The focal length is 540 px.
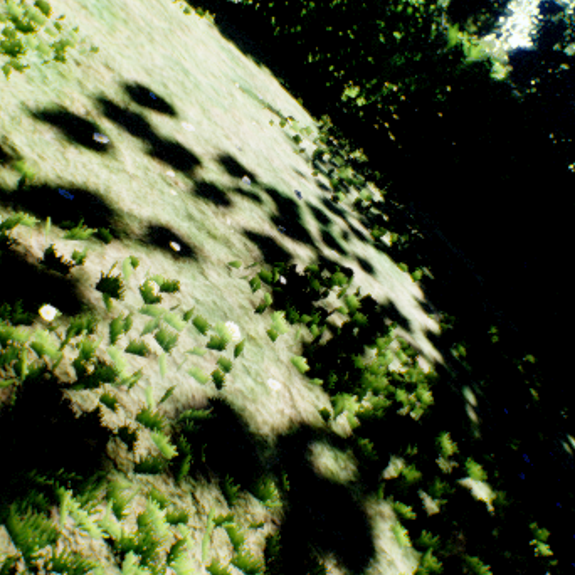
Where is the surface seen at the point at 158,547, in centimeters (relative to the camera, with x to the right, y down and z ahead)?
(-35, 69, 147)

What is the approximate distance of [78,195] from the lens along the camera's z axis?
236cm

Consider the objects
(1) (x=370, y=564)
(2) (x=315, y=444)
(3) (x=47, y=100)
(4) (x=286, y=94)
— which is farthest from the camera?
(4) (x=286, y=94)

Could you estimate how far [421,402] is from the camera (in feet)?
11.3

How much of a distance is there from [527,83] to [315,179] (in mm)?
62834

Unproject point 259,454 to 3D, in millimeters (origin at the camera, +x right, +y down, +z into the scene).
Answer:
(-109, 615, 2048)

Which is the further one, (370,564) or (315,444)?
(315,444)

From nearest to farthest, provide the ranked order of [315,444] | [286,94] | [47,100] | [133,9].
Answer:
[315,444] → [47,100] → [133,9] → [286,94]

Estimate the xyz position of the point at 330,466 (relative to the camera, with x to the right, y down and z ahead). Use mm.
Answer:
(172, 741, 2326)

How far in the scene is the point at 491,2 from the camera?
51.2 meters

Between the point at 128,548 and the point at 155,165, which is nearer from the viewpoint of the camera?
the point at 128,548

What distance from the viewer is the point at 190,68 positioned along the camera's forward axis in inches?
185

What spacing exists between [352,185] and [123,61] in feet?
10.5

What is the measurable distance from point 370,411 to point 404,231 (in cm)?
424

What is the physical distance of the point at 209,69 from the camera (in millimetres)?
5102

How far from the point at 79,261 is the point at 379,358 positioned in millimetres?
1970

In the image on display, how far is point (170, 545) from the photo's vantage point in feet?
5.09

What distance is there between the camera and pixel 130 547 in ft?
4.70

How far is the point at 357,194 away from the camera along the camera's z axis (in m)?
6.12

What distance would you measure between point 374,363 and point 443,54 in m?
7.50

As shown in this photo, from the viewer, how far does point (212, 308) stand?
8.12 ft

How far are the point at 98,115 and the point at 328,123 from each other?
496cm

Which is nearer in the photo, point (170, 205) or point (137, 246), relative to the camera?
point (137, 246)
